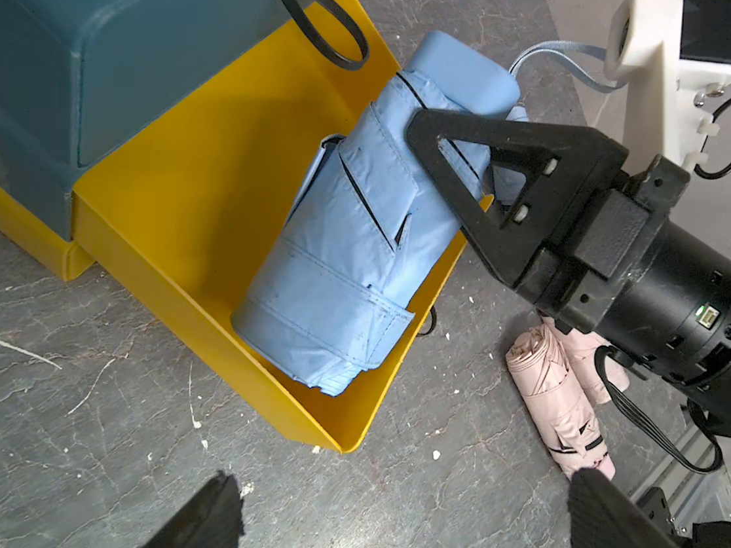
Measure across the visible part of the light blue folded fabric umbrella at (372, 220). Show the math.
Real span ≈ 15.8 cm
Edge pixels: (287, 374), (470, 48)
Span in the image = √((470 - 287)² + (374 - 48)²) = 374 px
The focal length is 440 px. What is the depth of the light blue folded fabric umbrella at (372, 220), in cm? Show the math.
Depth = focal length × real span / span in the image = 440 × 15.8 / 374 = 18.6 cm
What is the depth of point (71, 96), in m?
0.103
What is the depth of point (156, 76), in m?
0.130
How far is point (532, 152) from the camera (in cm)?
17.7
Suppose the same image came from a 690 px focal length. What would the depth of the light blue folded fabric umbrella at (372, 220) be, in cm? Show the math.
Depth = focal length × real span / span in the image = 690 × 15.8 / 374 = 29.1 cm
